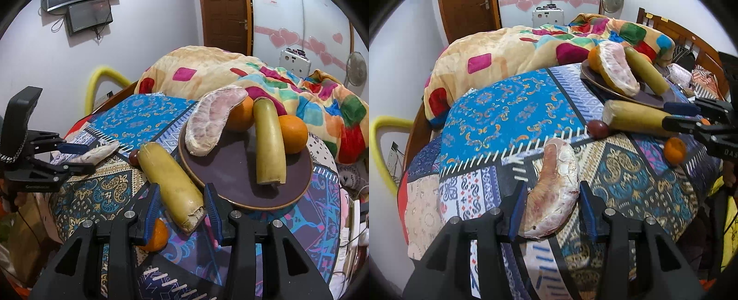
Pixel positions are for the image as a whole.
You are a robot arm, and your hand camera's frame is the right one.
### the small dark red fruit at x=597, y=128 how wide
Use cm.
2.5

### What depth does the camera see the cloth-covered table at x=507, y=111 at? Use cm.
19.5

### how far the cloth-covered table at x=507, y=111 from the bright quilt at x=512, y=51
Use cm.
35.6

